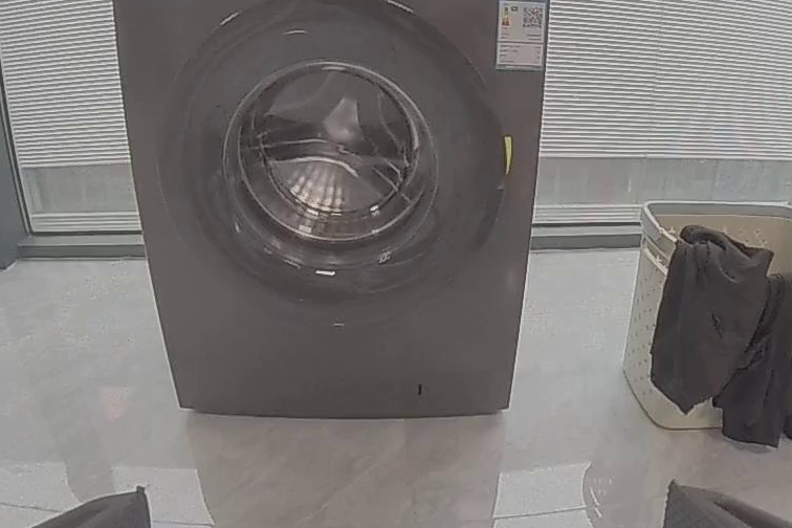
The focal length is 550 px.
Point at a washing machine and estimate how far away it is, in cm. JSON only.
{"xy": [329, 60], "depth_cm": 69.5}
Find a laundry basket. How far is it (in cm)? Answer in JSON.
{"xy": [784, 227], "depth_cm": 95.9}
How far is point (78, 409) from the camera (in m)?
0.914
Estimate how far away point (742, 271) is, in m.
0.707
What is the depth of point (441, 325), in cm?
84.8
